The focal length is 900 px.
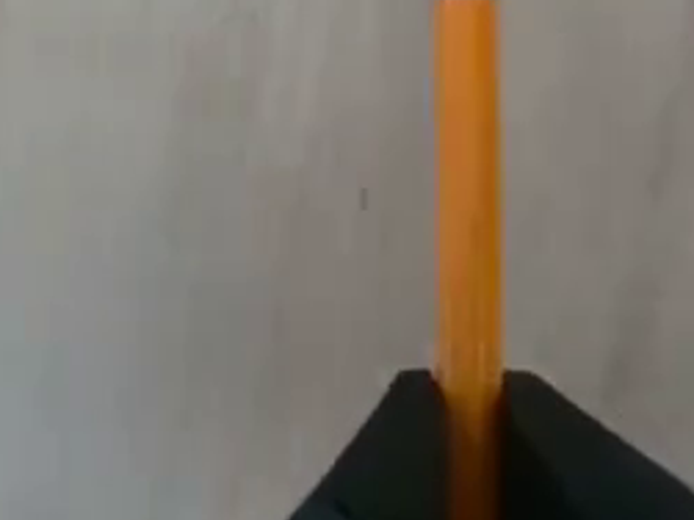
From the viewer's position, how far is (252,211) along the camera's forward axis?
0.421ft

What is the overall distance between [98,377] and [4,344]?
0.050 ft

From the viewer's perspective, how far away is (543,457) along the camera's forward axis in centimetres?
8.1

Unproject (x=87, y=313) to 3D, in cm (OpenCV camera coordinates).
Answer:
(-3.8, 0.8, 13.2)

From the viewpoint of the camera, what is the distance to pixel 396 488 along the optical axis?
75 millimetres

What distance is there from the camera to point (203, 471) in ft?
0.43

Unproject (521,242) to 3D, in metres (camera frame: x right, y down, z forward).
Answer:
(0.024, -0.003, 0.124)

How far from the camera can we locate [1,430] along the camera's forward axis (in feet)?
0.44

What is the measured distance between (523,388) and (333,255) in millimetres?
38

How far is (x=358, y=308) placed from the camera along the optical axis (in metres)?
0.13

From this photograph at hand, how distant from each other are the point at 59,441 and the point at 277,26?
0.224 ft

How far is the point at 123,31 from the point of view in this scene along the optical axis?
130mm

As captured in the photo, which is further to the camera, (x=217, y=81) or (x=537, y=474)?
(x=217, y=81)

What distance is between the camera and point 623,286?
0.12 metres

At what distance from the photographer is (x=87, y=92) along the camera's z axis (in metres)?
0.13

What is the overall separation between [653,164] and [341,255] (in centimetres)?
4.5

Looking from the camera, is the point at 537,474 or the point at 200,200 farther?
the point at 200,200

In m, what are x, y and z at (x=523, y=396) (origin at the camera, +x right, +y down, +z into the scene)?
(0.019, 0.015, 0.098)

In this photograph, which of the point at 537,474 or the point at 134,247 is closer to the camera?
the point at 537,474

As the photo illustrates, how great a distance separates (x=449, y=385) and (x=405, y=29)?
0.05 meters

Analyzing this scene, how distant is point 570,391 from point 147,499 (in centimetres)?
6.3
